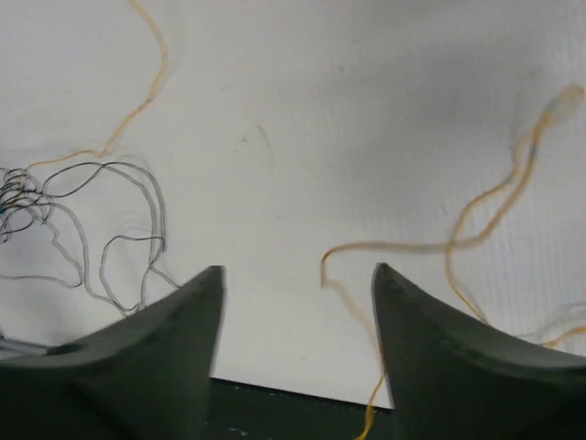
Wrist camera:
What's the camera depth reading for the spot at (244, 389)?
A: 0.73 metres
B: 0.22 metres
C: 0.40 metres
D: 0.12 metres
C
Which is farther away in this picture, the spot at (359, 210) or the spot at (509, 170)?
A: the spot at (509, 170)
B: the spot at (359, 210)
B
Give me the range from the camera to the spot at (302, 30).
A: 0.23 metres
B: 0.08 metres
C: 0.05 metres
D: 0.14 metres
A
